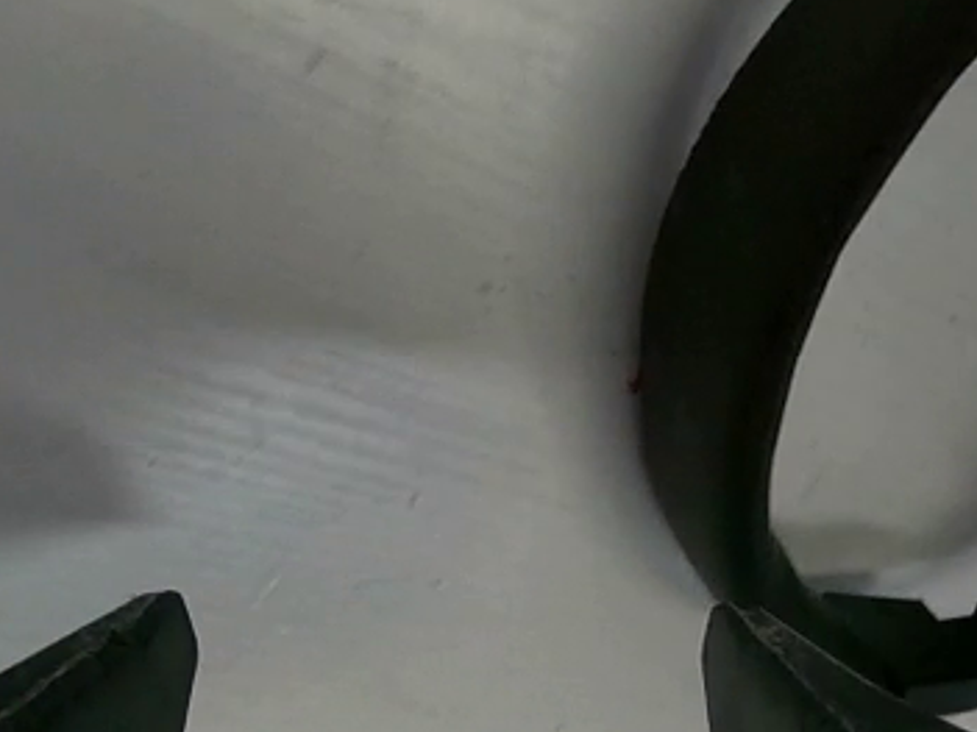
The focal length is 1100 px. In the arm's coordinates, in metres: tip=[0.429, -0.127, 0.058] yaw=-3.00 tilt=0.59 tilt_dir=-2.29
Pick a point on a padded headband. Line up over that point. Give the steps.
Padded headband: at (833, 93)
Where the gripper would land: (350, 503)
Error right in the picture: about 0.060 m
Error up in the picture: about 0.064 m
Picture right, in the arm's axes = (cos(yaw), sin(yaw)) = (cos(-3.00), sin(-3.00)) = (-0.990, -0.141)
Picture up, in the arm's axes = (-sin(yaw), cos(yaw)) = (0.141, -0.990)
Move = error right * picture right + error up * picture up = 0.060 * (-0.990, -0.141) + 0.064 * (0.141, -0.990) = (-0.050, -0.072) m
Target = tip + move = (0.429, -0.127) + (-0.050, -0.072) = (0.379, -0.199) m
Length of the move = sqrt((-0.050)^2 + (-0.072)^2) = 0.088 m
Already lined up (within 0.02 m)? 0.088 >= 0.02, so no
